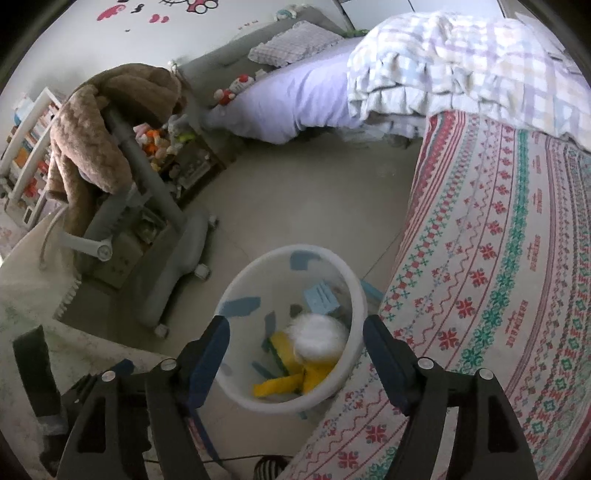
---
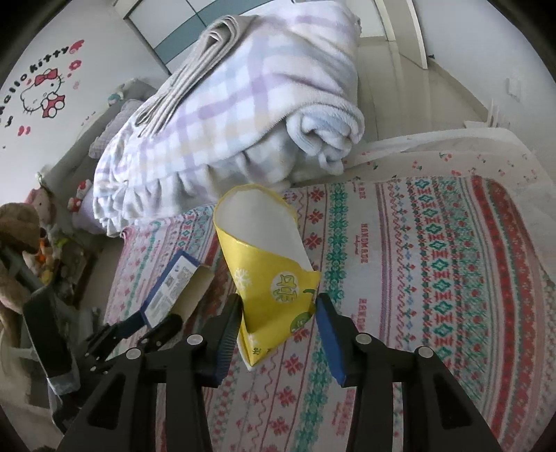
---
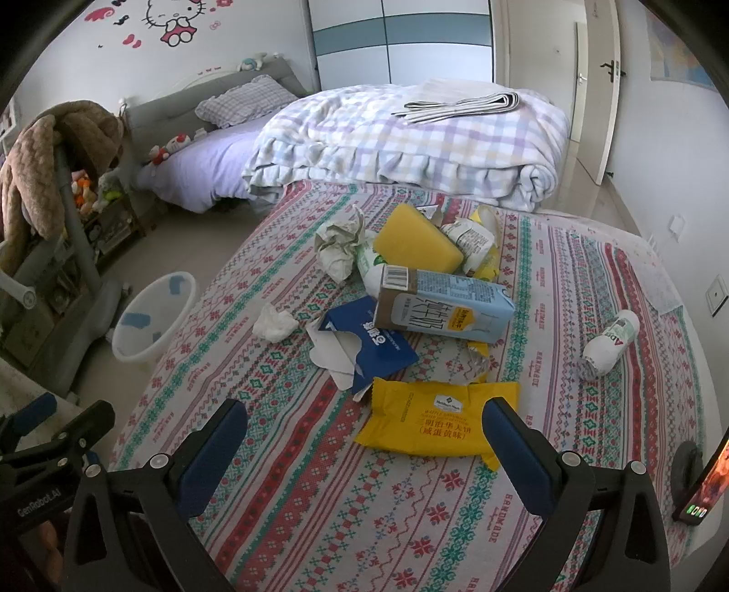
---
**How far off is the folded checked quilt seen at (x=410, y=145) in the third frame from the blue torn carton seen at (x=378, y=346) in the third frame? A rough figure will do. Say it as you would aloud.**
thirty-four centimetres

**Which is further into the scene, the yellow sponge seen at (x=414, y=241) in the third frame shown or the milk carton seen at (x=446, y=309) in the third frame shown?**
the yellow sponge

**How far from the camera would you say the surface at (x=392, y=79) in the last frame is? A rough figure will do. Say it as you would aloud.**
one hundred seventy-three centimetres

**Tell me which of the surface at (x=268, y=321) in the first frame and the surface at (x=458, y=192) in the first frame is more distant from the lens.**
the surface at (x=268, y=321) in the first frame

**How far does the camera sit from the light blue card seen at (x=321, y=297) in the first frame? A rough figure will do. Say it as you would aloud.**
twenty-eight centimetres

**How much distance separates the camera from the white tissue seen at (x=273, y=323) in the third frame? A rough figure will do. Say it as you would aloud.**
twenty-seven centimetres

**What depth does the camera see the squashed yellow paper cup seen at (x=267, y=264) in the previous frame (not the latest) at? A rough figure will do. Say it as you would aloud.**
eleven centimetres

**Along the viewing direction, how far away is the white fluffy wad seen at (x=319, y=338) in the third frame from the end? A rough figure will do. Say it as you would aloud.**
twenty-three centimetres

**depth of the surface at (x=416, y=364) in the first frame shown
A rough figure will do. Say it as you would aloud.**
seven centimetres

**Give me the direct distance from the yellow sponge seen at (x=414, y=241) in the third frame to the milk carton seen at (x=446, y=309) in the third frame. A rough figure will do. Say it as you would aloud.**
eight centimetres

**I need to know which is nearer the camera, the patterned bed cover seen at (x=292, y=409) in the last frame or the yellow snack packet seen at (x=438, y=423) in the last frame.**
the yellow snack packet

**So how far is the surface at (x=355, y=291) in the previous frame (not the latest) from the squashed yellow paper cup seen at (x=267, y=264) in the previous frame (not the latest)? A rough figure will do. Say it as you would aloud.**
nine centimetres

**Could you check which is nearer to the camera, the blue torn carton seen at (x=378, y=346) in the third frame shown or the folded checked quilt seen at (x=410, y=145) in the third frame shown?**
the blue torn carton

